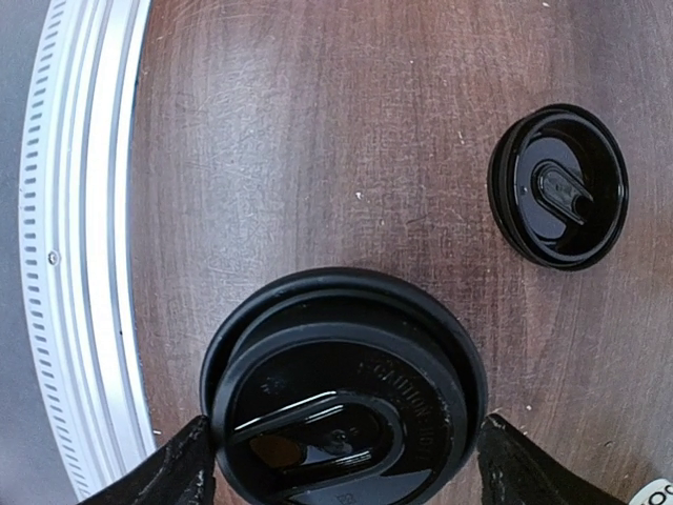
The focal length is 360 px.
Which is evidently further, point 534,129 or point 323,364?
point 534,129

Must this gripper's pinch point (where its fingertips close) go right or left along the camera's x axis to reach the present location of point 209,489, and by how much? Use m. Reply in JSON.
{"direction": "left", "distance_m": 0.040}

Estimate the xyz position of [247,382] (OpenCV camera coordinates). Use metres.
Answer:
(-0.024, 0.034, 0.085)

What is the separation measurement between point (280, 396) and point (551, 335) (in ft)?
0.63

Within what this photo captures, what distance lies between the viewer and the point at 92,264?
0.703ft

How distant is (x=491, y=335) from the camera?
8.00 inches

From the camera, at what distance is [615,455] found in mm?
205

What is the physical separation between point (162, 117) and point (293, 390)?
0.20m

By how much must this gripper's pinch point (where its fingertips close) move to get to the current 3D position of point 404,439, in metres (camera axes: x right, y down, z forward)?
(0.015, -0.005, -0.009)

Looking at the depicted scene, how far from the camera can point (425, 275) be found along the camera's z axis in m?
0.20

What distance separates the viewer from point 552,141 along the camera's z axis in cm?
17.4

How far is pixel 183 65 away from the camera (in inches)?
7.89

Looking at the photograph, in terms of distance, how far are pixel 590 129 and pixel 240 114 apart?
0.20 m

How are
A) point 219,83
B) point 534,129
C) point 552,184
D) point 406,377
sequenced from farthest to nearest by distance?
1. point 219,83
2. point 552,184
3. point 534,129
4. point 406,377

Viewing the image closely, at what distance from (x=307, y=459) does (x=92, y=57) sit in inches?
11.81

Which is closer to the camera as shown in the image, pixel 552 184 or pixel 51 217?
pixel 552 184

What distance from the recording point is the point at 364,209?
0.662 ft

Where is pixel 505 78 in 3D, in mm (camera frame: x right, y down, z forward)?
(102, -107, 190)

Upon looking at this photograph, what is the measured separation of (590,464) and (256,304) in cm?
30.0

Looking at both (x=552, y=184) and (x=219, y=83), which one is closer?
(x=552, y=184)

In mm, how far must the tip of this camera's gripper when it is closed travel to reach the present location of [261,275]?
132

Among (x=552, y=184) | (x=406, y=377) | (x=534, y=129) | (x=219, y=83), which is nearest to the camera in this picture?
(x=406, y=377)

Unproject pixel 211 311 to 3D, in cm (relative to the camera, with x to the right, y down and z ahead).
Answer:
(-8.1, 3.9, 21.2)

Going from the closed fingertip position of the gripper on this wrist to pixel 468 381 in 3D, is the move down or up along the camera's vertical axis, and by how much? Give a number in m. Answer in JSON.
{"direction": "up", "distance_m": 0.017}

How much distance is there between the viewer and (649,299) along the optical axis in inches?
7.63

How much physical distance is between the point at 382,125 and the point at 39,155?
0.882ft

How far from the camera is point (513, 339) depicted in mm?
202
